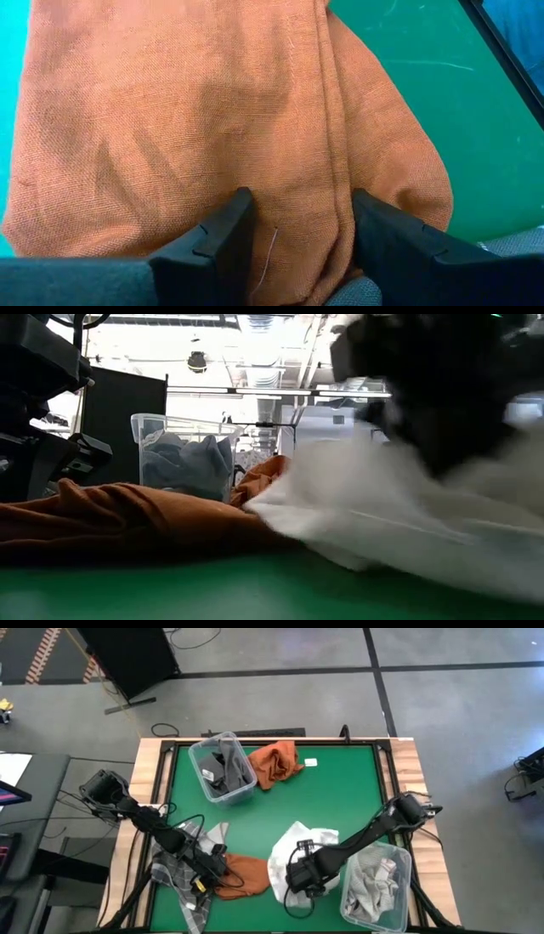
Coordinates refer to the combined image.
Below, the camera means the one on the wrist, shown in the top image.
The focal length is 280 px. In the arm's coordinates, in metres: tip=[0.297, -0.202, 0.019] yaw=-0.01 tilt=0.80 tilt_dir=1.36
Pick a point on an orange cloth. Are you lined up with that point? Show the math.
Orange cloth: pixel (212, 128)
Spot straight below the gripper: (299, 203)
Gap right in the picture ≈ -0.036 m
Gap up in the picture ≈ 0.026 m
Picture right, in the arm's axes = (cos(yaw), sin(yaw)) = (cos(-0.01), sin(-0.01)) = (1.000, -0.010)
Picture up, in the arm's axes = (-sin(yaw), cos(yaw)) = (0.010, 1.000)
Move = gap right × picture right + gap up × picture up = -0.036 × (1.000, -0.010) + 0.026 × (0.010, 1.000) = (-0.036, 0.026) m
New position = tip + move = (0.297, -0.202) + (-0.036, 0.026) = (0.261, -0.176) m
Length of the move = √((-0.036)² + 0.026²) = 0.044 m
Lined up (within 0.02 m)? 0.044 ≥ 0.02, so no
